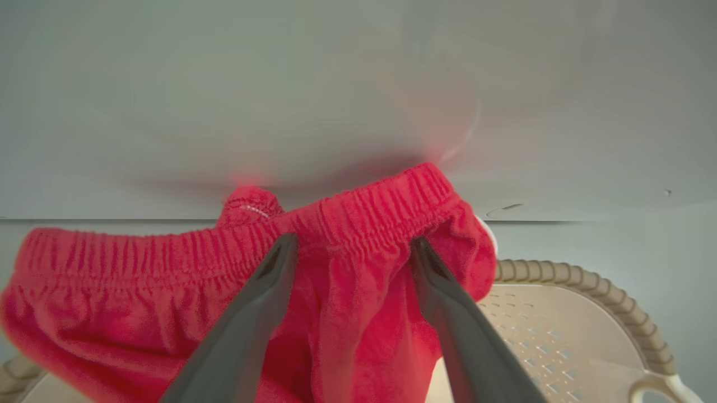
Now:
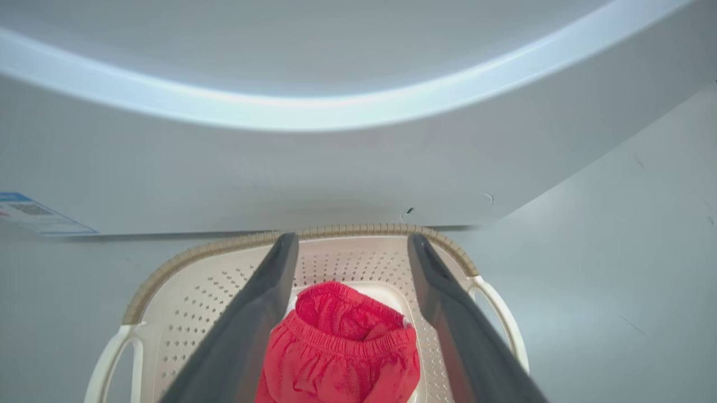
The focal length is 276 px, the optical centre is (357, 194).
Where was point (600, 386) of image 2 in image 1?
out of view
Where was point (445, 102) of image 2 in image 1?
out of view
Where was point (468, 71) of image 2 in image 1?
out of view
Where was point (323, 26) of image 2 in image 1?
out of view
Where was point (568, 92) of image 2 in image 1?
out of view
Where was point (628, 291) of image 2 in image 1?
out of view
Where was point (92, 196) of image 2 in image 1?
out of view
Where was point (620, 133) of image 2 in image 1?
out of view
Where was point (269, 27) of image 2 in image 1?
out of view
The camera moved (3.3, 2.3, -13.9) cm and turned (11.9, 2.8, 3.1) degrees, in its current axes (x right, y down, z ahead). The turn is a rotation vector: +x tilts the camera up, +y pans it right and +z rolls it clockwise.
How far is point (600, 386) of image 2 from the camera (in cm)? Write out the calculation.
Match in image 1: out of view, so can't triangulate
Depth: about 34.0 cm
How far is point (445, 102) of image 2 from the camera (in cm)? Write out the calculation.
Match in image 1: out of view, so can't triangulate
Depth: about 16.0 cm
